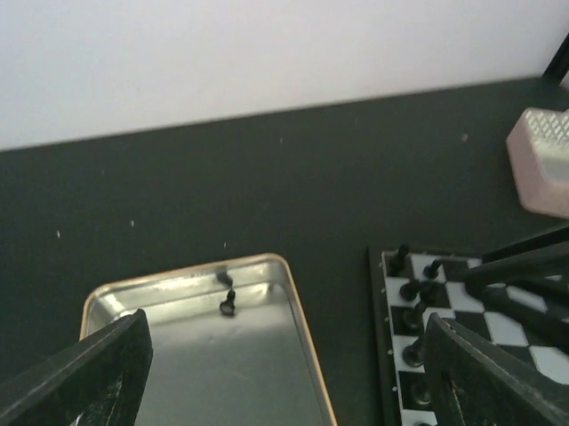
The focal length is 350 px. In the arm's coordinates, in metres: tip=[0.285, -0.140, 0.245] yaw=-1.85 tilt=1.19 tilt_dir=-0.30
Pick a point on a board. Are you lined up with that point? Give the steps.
Board: pixel (400, 379)
Going straight down, the gripper lands: below the picture
Offset right in the picture ~ 0.108 m
Offset up in the picture ~ 0.058 m
Picture right, in the arm's axes = (cos(yaw), sin(yaw)) = (cos(-1.85), sin(-1.85)) = (-0.276, -0.961)
Picture up, in the arm's axes = (-sin(yaw), cos(yaw)) = (0.961, -0.276)
Move = offset right * picture right + offset up * picture up = 0.108 * (-0.276, -0.961) + 0.058 * (0.961, -0.276) = (0.026, -0.120) m
Goal = tip + move = (0.285, -0.140) + (0.026, -0.120) = (0.311, -0.260) m
Length of the move = sqrt(0.026**2 + (-0.120)**2) = 0.123 m
Lined up (within 0.02 m)? 0.123 >= 0.02, so no
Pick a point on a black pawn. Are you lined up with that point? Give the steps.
Black pawn: pixel (397, 261)
Going straight down, the gripper lands: below the picture
Offset right in the picture ~ 0.126 m
Offset up in the picture ~ 0.176 m
Picture right, in the arm's axes = (cos(yaw), sin(yaw)) = (cos(-1.85), sin(-1.85)) = (-0.276, -0.961)
Picture up, in the arm's axes = (-sin(yaw), cos(yaw)) = (0.961, -0.276)
Move = offset right * picture right + offset up * picture up = 0.126 * (-0.276, -0.961) + 0.176 * (0.961, -0.276) = (0.134, -0.170) m
Goal = tip + move = (0.285, -0.140) + (0.134, -0.170) = (0.419, -0.310) m
Length of the move = sqrt(0.134**2 + (-0.170)**2) = 0.216 m
Lined up (within 0.02 m)? 0.216 >= 0.02, so no
